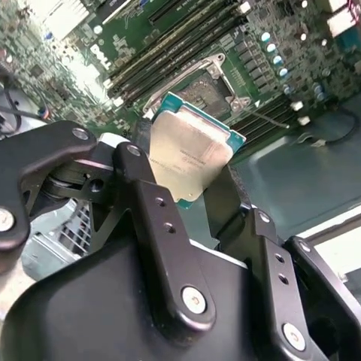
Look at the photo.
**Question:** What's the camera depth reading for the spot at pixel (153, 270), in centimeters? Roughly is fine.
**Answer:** 7 cm

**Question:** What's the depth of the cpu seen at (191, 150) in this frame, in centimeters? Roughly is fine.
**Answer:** 15 cm

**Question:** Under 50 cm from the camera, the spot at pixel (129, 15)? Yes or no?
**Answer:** yes

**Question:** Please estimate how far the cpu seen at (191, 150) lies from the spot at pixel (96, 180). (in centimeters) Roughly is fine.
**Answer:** 6 cm

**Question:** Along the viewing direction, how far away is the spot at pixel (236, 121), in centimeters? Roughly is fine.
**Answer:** 34 cm

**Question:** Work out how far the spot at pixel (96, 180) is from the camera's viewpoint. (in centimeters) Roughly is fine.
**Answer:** 10 cm

